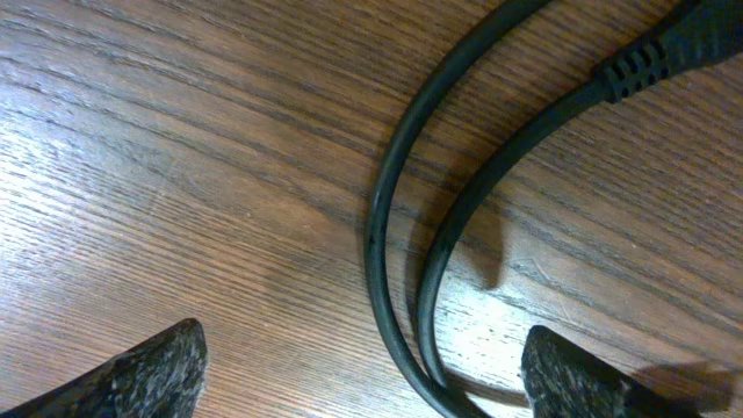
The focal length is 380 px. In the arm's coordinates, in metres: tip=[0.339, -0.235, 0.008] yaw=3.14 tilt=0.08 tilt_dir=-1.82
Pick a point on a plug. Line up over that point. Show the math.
Plug: pixel (694, 38)
Going straight down, the gripper lands at: (368, 310)
Error right in the picture ≈ 0.067 m
Error up in the picture ≈ 0.071 m
Picture right, in the arm's axes = (cos(yaw), sin(yaw)) = (cos(3.14), sin(3.14)) = (-1.000, 0.002)
Picture up, in the arm's axes = (-sin(yaw), cos(yaw)) = (-0.002, -1.000)
Move = error right * picture right + error up * picture up = 0.067 * (-1.000, 0.002) + 0.071 * (-0.002, -1.000) = (-0.067, -0.071) m
Goal = tip + move = (0.339, -0.235) + (-0.067, -0.071) = (0.272, -0.306) m
Distance to move = sqrt((-0.067)^2 + (-0.071)^2) = 0.098 m
Lined up to begin with (within 0.02 m)? 0.098 >= 0.02, so no
